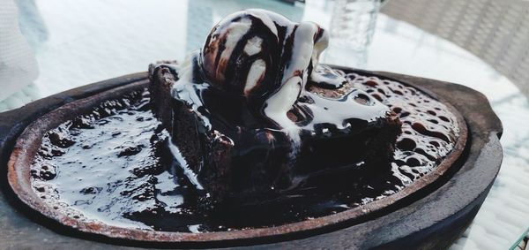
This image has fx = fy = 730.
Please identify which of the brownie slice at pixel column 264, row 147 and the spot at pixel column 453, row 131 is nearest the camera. The brownie slice at pixel column 264, row 147.
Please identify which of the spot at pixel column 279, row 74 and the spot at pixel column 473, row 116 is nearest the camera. The spot at pixel column 279, row 74.
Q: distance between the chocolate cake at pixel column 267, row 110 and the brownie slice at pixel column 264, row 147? 19 millimetres.
